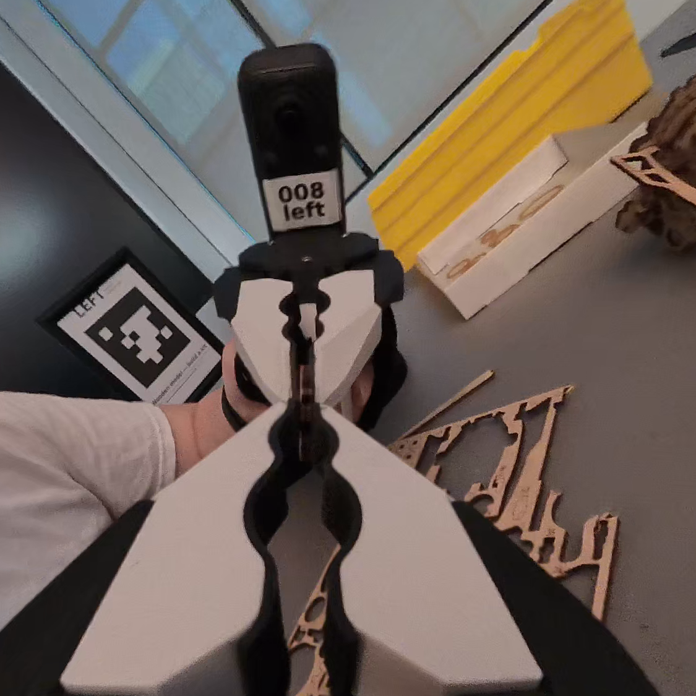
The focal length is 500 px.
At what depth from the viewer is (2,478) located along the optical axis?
0.34 metres

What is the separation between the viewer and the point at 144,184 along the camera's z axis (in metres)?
2.86

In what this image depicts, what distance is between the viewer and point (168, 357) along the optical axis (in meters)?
1.00

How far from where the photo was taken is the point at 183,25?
2.81 metres

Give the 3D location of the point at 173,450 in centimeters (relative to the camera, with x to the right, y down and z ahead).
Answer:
(-16.4, 9.9, 44.2)

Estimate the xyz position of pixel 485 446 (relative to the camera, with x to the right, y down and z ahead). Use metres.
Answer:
(0.074, 0.058, 0.276)

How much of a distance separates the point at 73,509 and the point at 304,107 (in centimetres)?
32.5

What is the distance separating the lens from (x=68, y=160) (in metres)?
1.47

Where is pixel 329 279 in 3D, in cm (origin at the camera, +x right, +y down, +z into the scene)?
(-1.0, -2.7, 23.9)

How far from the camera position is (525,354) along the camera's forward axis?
32.8 centimetres

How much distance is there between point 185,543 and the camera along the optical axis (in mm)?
78

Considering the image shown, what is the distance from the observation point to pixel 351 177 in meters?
3.00

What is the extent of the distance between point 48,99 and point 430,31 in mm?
1921

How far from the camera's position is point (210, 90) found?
9.475 feet
